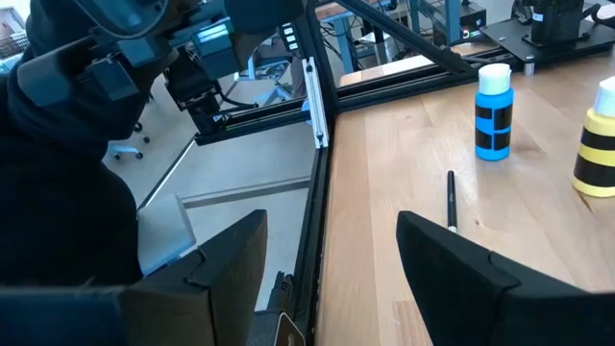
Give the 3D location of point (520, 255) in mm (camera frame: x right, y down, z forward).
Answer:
(171, 67, 248)

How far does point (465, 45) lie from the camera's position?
24.29 inches

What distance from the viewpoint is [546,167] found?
31.1 cm

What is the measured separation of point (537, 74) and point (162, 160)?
280.6cm

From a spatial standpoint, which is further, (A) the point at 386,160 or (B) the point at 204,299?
(A) the point at 386,160

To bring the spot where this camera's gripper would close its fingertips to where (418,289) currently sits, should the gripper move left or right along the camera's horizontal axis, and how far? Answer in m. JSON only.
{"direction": "right", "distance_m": 0.022}

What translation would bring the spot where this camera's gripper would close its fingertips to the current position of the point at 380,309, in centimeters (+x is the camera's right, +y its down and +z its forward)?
(4.8, 9.3, 13.9)

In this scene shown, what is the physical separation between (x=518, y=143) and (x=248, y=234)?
0.372 metres

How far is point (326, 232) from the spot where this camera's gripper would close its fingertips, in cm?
23.3

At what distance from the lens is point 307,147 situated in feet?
7.052

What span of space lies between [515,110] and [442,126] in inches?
3.57

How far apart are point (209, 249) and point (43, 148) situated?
363 millimetres

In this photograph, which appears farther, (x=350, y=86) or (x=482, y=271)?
(x=350, y=86)

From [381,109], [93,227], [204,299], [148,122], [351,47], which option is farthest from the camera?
[148,122]

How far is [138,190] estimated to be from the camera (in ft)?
7.914

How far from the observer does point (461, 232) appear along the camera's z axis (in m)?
0.282

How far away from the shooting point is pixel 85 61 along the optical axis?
23.1 cm

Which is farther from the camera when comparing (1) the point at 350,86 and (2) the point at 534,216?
(1) the point at 350,86

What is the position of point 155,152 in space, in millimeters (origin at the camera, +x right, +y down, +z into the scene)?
(-1437, -175, 2966)

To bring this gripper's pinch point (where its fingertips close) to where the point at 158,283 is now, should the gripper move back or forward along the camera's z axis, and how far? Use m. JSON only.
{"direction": "back", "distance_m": 0.049}

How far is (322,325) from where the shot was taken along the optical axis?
0.254m

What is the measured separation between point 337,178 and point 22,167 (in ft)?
1.129

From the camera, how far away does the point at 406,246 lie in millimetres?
97

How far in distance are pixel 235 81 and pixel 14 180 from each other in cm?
370.0

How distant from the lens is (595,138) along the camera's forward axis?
0.243 m

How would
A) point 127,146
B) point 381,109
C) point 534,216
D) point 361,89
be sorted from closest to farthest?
point 534,216, point 381,109, point 361,89, point 127,146

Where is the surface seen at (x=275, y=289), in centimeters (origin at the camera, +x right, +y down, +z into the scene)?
(-2.4, 9.4, 24.6)
